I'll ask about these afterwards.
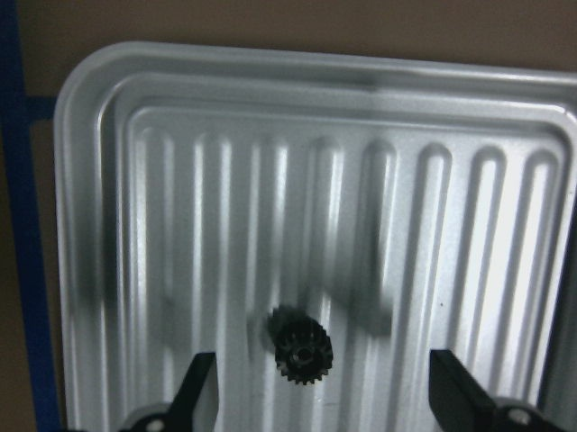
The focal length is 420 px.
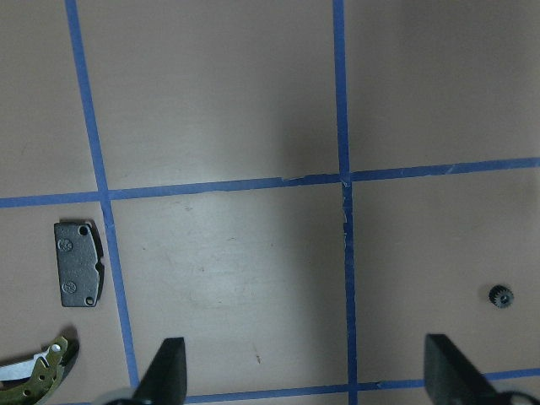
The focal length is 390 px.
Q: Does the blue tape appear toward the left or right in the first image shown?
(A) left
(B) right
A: (A)
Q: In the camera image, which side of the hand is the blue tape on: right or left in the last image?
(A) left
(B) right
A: (A)
